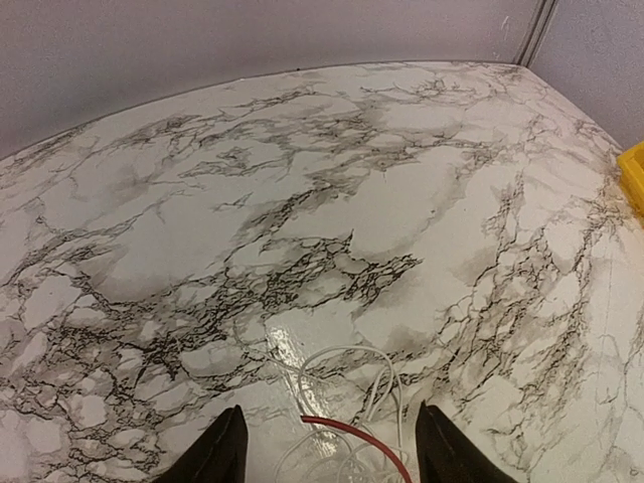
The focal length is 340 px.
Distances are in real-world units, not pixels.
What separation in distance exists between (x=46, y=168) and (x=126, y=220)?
0.523 ft

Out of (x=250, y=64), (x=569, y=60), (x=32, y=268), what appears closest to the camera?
(x=32, y=268)

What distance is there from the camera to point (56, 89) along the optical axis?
0.29 m

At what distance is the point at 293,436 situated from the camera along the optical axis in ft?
0.57

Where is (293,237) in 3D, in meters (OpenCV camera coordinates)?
(-0.026, -0.008, 0.254)

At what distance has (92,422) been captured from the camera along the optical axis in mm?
158

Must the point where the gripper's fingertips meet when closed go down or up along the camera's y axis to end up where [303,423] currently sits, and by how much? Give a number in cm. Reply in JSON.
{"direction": "down", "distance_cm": 4.8}

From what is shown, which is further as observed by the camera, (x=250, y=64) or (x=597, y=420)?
(x=250, y=64)

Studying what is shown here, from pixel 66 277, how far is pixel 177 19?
0.31m

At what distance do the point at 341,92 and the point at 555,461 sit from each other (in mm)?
432

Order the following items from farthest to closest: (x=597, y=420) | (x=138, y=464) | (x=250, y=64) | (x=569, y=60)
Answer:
(x=569, y=60) > (x=250, y=64) > (x=597, y=420) > (x=138, y=464)

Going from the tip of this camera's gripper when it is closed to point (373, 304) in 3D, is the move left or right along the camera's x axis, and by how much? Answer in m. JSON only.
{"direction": "right", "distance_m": 0.030}

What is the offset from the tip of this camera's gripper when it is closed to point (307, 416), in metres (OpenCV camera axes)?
(-0.013, 0.045, 0.089)

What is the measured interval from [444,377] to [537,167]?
0.30 metres

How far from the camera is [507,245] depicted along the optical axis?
272 mm

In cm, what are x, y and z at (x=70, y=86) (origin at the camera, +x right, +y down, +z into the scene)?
(-31.7, -19.9, 30.2)

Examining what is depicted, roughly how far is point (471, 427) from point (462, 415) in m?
0.01

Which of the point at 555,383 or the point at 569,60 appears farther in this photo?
the point at 569,60

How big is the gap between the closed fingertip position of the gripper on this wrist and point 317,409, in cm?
10.0

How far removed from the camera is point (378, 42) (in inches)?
18.41

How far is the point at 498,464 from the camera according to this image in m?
0.17

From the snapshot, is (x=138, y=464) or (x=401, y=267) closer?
(x=138, y=464)

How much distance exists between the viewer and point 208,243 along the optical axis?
0.24 metres

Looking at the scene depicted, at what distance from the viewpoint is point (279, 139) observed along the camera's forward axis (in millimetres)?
323

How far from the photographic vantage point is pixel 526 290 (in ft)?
0.81

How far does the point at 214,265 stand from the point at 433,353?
0.534 ft

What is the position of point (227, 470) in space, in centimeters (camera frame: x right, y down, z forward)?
(-2.7, 6.0, 7.6)
